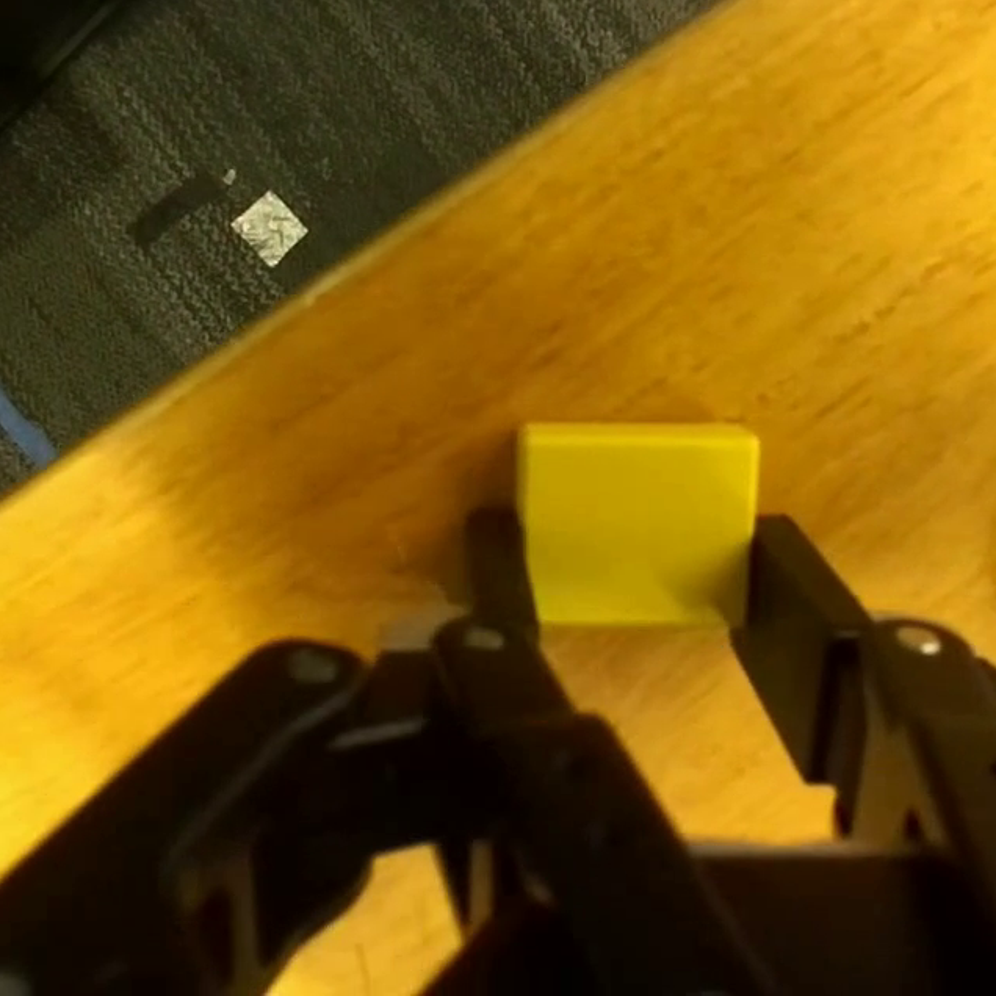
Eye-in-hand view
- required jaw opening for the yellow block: 1.2 in
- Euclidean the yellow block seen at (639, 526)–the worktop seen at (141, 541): 2.8 in
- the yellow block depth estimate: 6.1 in
